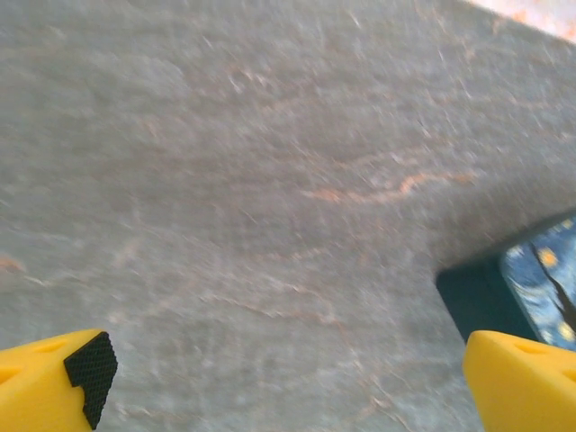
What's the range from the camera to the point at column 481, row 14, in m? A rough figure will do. Somewhere near 0.43m.
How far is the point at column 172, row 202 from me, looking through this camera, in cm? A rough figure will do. 27cm.
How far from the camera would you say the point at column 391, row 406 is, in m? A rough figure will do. I'd say 0.26m.
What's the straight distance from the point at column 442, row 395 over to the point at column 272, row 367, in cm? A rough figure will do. About 13cm, straight-line.
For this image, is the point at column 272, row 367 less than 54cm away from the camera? yes
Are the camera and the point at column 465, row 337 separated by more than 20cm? yes
